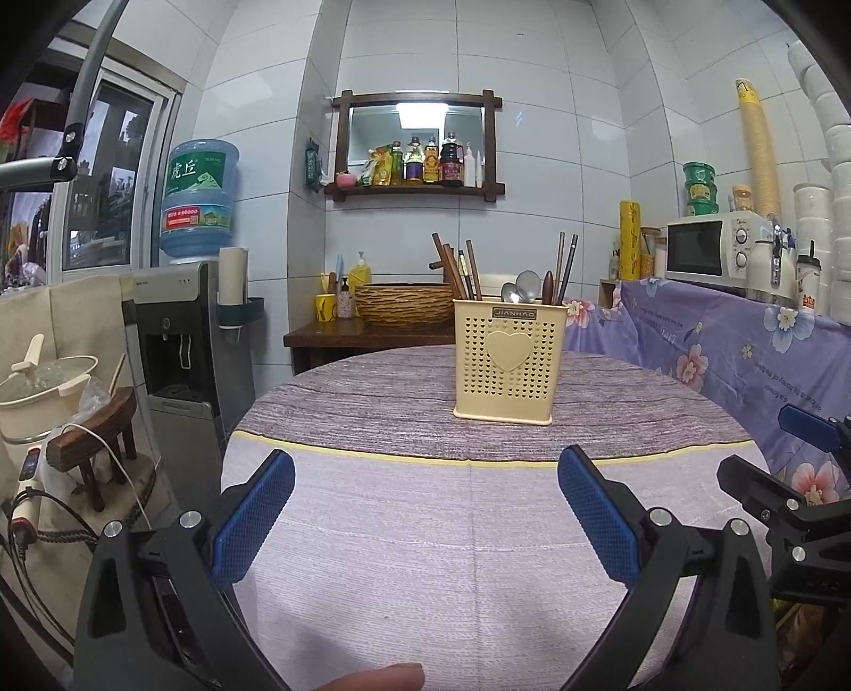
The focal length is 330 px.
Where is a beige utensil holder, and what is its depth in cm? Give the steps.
Location: (506, 346)
Edge pixels: (456, 356), (559, 366)
Size in pixels = sqrt((559 - 456)^2 + (366 - 356)^2) = 103 px
True size ≈ 13.0 cm
Depth = focal length * true size / size in pixels = 330 * 13.0 / 103 = 41.7 cm
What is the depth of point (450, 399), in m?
0.487
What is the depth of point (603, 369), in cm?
61.7
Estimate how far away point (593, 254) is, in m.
1.355
